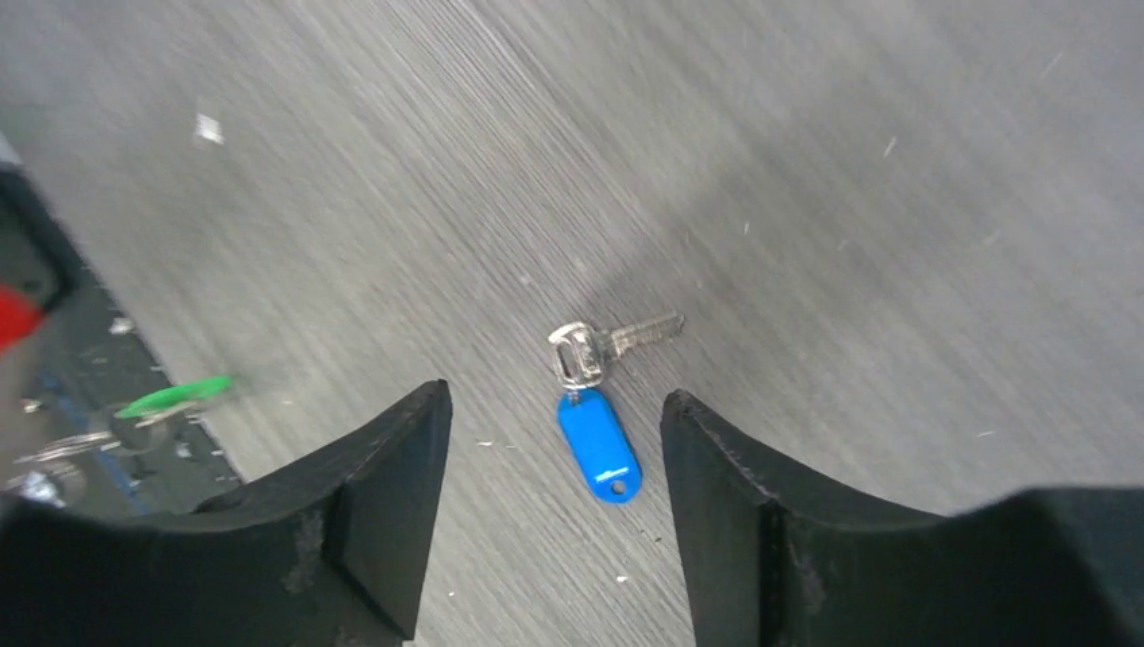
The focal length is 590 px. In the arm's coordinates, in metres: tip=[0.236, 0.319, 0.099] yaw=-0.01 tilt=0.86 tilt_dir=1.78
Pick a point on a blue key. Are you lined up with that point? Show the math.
Blue key: at (590, 423)
Where the gripper would land if it went straight down: (606, 370)
Offset right in the picture ~ -0.006 m
Offset up in the picture ~ -0.021 m
Picture right, in the arm's axes = (cos(yaw), sin(yaw)) = (cos(-0.01), sin(-0.01)) = (1.000, -0.010)
Picture up, in the arm's axes = (-sin(yaw), cos(yaw)) = (0.010, 1.000)
Move = offset right * picture right + offset up * picture up = -0.006 * (1.000, -0.010) + (-0.021) * (0.010, 1.000) = (-0.006, -0.021) m
Target = tip + move = (0.236, 0.319) + (-0.006, -0.021) = (0.230, 0.298) m
Length of the move = sqrt((-0.006)**2 + (-0.021)**2) = 0.022 m
Lined up (within 0.02 m)? 0.022 >= 0.02, so no
